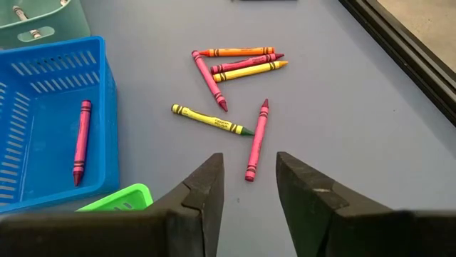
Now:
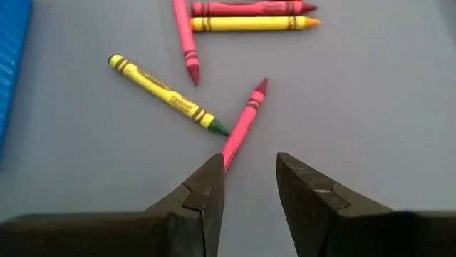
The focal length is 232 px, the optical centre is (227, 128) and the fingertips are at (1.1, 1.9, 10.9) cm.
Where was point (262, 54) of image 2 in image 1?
[260, 87]
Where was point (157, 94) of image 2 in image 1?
[205, 121]
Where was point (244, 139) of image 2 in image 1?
[264, 136]
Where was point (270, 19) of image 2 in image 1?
[259, 66]
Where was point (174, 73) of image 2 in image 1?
[211, 108]
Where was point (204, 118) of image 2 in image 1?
[237, 128]
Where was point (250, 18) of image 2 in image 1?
[247, 68]
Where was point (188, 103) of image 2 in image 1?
[225, 121]
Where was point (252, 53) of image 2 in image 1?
[254, 87]
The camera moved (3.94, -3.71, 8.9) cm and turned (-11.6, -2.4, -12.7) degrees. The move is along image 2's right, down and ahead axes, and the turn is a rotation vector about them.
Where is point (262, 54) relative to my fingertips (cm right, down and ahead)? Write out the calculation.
Same point in image 1: (260, 87)
Lens distortion: small
With the camera's turn undone = (260, 87) rotated by (11.6, 2.4, 12.7) degrees = (286, 46)
Shift in x = 286 - 262 = 24 px
Pixels from centre = 286 - 227 = 59 px
Depth = (focal length * move right - pixels from centre * move ahead) / shift = (232 * 3.94 - 59 * 8.9) / 24 = (914.08 - 525.1) / 24 = 388.98 / 24 = 16.2 cm
Right of the camera = (x - centre x) * depth / focal length = (262 - 227) * 16.2 / 232 = 2.4 cm
Down from the camera = (y - centre y) * depth / focal length = (54 - 128) * 16.2 / 232 = -5.2 cm
Offset = (right, down, depth) - fingertips = (2.4, -5.2, 16.2) - (1.1, 1.9, 10.9) = (1.3, -7.1, 5.3) cm
Would the fingertips close on that exact spot? no
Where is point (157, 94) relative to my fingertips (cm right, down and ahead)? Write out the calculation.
Same point in image 1: (205, 121)
Lens distortion: small
With the camera's turn undone = (205, 121) rotated by (11.6, 2.4, 12.7) degrees = (222, 70)
Shift in x = 222 - 157 = 65 px
Pixels from centre = 222 - 227 = -5 px
Depth = (focal length * move right - pixels from centre * move ahead) / shift = (232 * 3.94 - (-5) * 8.9) / 65 = (914.08 - (-44.5)) / 65 = 958.58 / 65 = 14.7 cm
Right of the camera = (x - centre x) * depth / focal length = (157 - 227) * 14.7 / 232 = -4.4 cm
Down from the camera = (y - centre y) * depth / focal length = (94 - 128) * 14.7 / 232 = -2.2 cm
Offset = (right, down, depth) - fingertips = (-4.4, -2.2, 14.7) - (1.1, 1.9, 10.9) = (-5.5, -4.1, 3.8) cm
Would the fingertips close on that exact spot? no
